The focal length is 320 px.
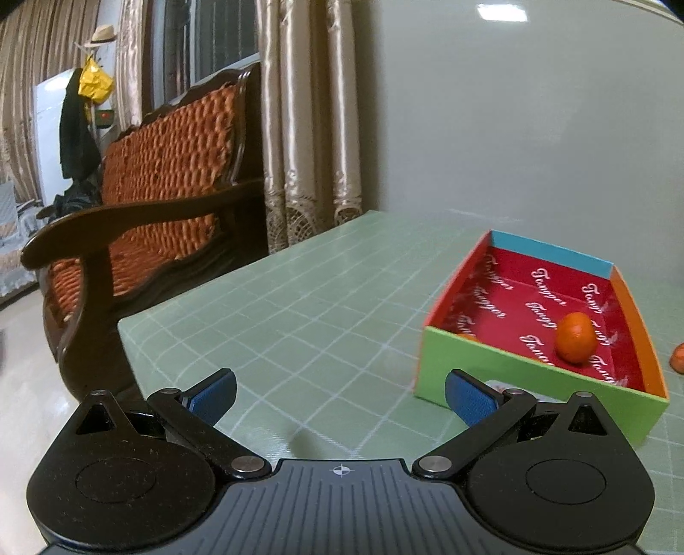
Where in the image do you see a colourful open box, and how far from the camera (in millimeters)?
[509, 367], 155 millimeters

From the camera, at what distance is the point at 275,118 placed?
23.37 inches

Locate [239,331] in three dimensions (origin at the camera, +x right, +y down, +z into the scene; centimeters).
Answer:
(-9.2, 3.3, 27.9)

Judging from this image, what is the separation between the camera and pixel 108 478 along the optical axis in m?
0.045

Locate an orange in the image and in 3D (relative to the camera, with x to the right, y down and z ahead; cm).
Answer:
[575,337], at (18.8, 3.5, 20.5)

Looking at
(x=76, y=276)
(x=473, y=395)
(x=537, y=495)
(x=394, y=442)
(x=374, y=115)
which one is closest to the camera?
(x=537, y=495)

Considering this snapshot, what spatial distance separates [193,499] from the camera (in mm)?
47

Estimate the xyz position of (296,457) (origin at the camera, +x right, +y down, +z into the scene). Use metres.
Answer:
(-0.026, 0.093, 0.166)

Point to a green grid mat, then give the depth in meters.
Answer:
(325, 308), 0.317 meters

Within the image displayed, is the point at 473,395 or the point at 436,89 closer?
the point at 473,395

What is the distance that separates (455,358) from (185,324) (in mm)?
247

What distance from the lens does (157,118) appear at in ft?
3.369

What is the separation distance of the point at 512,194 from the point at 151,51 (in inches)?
79.40

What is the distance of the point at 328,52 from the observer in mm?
548

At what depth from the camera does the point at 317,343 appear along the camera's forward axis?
26.4cm

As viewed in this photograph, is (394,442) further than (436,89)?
No

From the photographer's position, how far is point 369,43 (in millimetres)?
563

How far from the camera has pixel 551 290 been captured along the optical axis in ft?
1.082

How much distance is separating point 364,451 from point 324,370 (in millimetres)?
79

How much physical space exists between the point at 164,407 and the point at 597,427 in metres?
0.130
